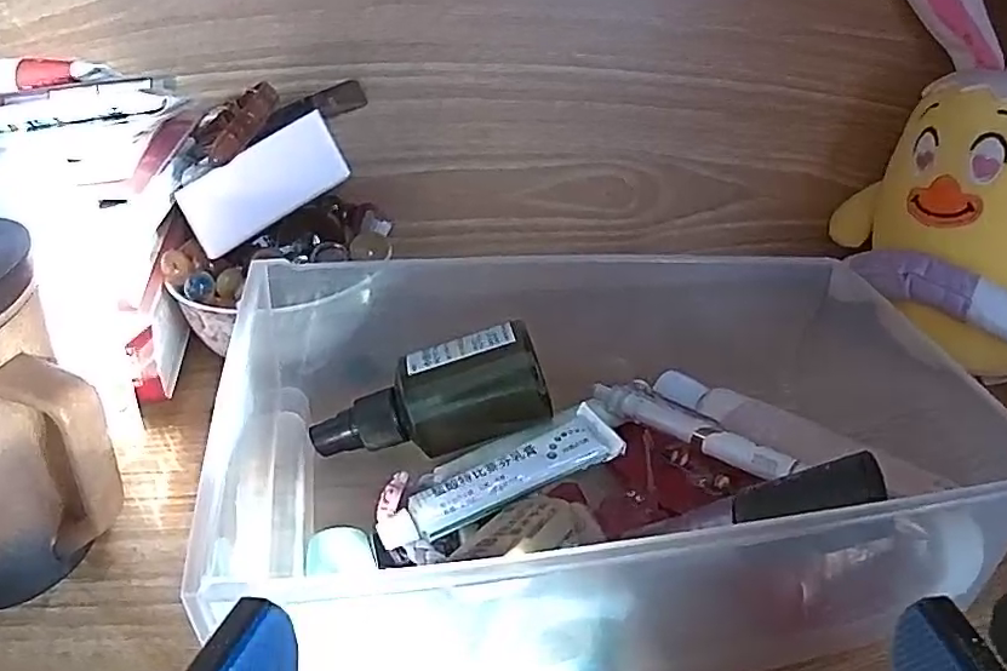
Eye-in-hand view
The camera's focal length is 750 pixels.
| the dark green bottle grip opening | 4.1 cm |
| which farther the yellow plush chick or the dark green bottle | the yellow plush chick |
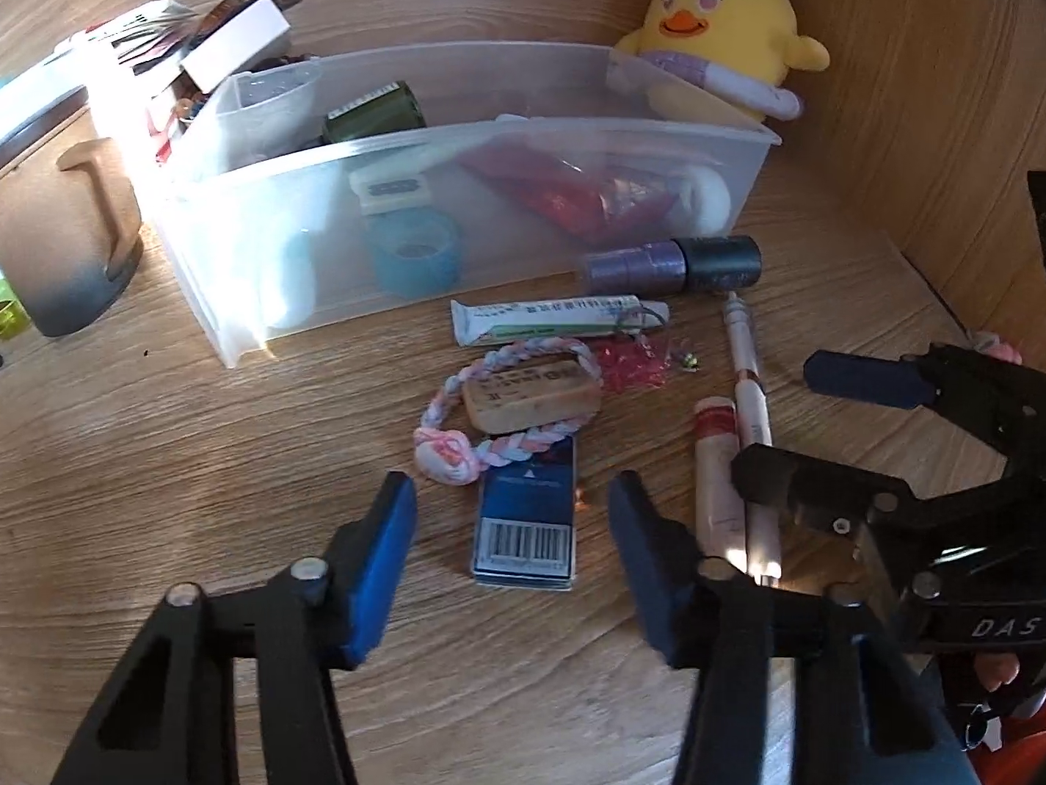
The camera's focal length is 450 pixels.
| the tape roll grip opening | 3.2 cm |
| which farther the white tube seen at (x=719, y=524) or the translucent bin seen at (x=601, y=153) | the translucent bin |
